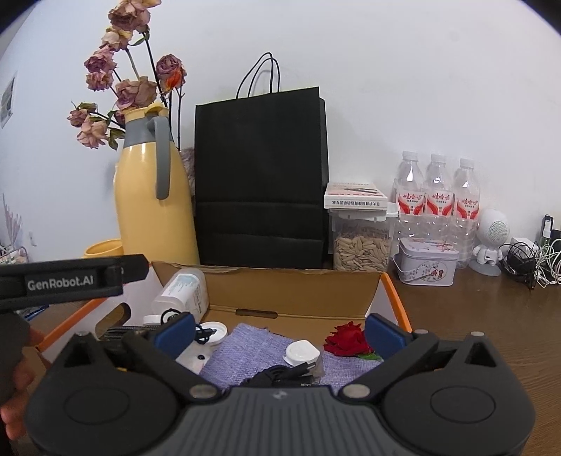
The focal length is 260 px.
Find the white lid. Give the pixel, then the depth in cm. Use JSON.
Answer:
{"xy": [220, 328], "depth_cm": 28.0}

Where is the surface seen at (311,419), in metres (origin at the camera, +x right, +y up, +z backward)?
(0.006, -0.035, -0.046)

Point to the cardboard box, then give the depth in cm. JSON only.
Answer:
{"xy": [295, 277], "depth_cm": 32.0}

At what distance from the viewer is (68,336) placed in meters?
0.192

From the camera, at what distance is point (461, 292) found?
0.368 meters

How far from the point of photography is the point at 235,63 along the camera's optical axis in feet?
1.557

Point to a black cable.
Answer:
[281, 374]

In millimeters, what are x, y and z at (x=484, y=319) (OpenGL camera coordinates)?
(303, -98, -291)

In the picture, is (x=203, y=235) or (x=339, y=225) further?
(x=203, y=235)

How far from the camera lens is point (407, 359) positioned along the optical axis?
68 mm

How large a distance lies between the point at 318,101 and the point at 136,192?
0.319 metres

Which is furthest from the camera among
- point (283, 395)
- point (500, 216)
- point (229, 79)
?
point (229, 79)

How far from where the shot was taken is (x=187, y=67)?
1.640ft

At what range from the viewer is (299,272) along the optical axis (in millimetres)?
317

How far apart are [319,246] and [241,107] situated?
291 mm

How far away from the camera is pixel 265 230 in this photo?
0.474 m

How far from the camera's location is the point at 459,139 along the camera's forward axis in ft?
1.350

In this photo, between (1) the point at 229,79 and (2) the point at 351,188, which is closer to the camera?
(2) the point at 351,188

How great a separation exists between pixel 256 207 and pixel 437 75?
1.565 feet

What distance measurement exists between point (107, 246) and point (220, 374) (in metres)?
0.433
